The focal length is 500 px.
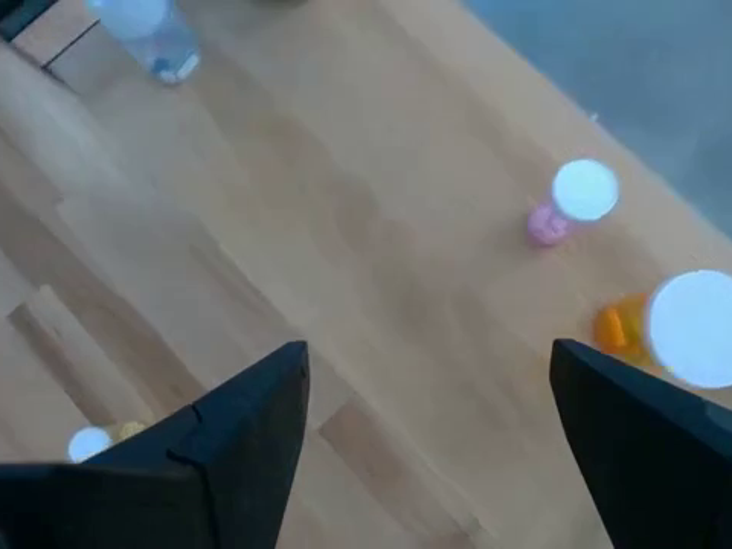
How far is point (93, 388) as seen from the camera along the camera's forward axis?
41.5 cm

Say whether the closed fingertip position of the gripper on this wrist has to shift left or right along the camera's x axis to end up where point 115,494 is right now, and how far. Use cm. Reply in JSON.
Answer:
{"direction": "left", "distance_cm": 3.8}

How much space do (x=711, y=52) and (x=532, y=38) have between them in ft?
1.575

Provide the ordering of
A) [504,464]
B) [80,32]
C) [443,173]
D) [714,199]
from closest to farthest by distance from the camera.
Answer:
[504,464] < [443,173] < [80,32] < [714,199]

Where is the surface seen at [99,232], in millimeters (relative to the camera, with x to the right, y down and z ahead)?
(-228, -36, 436)

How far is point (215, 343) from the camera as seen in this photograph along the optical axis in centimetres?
41.3

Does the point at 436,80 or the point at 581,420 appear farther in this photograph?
the point at 436,80

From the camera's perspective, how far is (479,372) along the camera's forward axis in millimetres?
251

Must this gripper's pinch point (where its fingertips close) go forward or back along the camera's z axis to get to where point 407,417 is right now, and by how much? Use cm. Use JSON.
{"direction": "forward", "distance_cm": 14.2}

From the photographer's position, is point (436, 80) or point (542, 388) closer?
point (542, 388)

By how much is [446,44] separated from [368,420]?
10.86 inches

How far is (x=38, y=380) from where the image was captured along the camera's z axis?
41.9cm

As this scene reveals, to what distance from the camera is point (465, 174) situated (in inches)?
10.50

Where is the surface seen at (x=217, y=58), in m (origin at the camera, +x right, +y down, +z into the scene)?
(-0.084, -0.123, 0.286)

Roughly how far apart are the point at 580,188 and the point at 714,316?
0.072 m

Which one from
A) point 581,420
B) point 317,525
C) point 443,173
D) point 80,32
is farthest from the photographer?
point 317,525

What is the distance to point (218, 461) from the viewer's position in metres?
0.063

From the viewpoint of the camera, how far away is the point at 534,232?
0.835 ft

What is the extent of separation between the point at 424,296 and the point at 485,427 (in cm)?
7.3

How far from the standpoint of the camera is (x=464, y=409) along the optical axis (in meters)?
0.249

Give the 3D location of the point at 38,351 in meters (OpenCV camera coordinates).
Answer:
(-0.272, 0.064, 0.423)

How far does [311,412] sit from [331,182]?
8.14 inches

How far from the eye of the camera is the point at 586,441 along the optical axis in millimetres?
89

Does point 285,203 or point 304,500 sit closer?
point 285,203

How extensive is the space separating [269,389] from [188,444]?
19mm

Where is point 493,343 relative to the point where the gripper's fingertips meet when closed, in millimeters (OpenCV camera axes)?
(50, 17, 144)

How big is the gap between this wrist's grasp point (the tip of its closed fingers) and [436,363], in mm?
149
